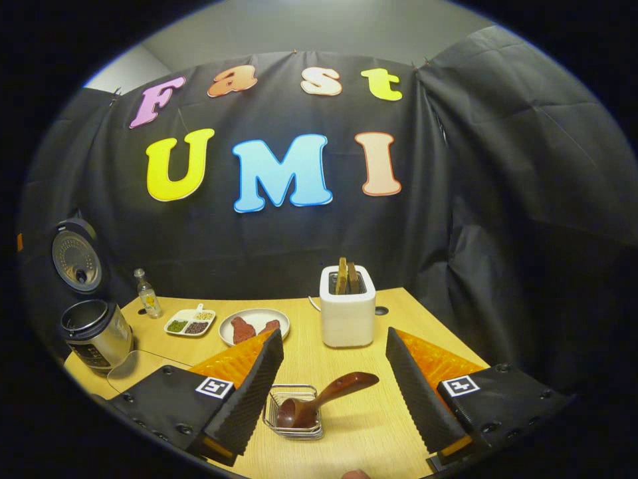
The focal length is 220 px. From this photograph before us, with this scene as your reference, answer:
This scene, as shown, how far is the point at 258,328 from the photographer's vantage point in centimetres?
52.1

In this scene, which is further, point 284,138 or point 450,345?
point 284,138

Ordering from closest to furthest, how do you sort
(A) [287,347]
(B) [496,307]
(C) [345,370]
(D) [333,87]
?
1. (C) [345,370]
2. (A) [287,347]
3. (B) [496,307]
4. (D) [333,87]

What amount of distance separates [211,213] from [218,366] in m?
0.75

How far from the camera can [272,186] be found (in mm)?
727

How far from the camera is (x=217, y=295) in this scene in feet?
2.51

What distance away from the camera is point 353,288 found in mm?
427

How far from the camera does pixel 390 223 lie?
79.5cm

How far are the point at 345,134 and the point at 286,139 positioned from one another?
230mm

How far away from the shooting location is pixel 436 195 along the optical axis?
78.2 centimetres

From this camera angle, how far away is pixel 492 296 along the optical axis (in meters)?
0.59

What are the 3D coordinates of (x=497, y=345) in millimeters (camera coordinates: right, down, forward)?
(681, 467, 491)

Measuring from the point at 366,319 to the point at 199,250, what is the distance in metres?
0.67

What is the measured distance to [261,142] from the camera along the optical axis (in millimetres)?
700

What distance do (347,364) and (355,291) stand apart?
18.5 cm

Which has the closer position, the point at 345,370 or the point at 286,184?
the point at 345,370

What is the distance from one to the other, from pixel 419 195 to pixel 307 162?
475 millimetres

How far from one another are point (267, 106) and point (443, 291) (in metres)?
1.17

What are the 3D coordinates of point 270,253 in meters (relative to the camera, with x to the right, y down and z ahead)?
(-0.179, 0.059, 0.761)

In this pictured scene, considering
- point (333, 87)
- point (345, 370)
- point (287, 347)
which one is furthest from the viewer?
point (333, 87)

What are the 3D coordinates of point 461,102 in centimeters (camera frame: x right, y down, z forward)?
(60.5, -69.4, 57.2)

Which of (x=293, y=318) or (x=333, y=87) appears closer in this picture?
(x=293, y=318)

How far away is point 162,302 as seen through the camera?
2.198 feet
